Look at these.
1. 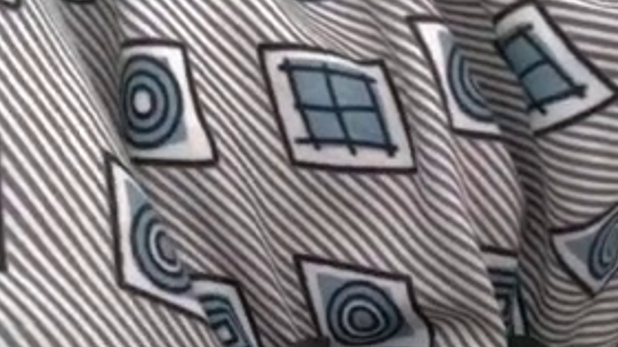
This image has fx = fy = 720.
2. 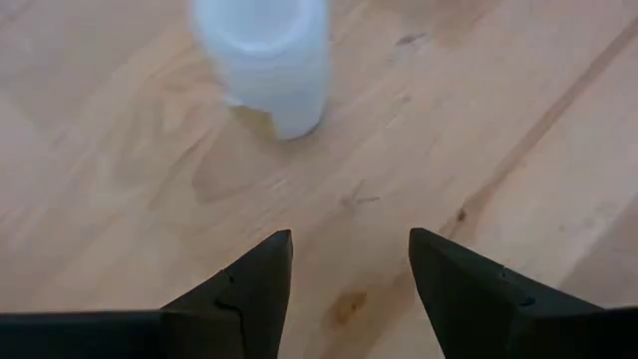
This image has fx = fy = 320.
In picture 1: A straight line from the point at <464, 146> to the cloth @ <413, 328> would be 3cm long.
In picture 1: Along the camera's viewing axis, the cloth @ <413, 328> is 10cm out.
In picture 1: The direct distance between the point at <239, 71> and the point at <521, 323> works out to 6cm.
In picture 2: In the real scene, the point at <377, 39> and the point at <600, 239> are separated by 12cm, point to point.
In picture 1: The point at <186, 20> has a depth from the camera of 11cm.
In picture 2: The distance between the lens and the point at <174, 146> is 14cm.
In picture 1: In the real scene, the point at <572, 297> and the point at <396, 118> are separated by 4cm, point to point.
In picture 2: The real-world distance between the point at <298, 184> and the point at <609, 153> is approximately 13cm.
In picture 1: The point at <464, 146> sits 11cm from the camera.
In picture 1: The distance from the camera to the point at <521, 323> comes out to 11cm.
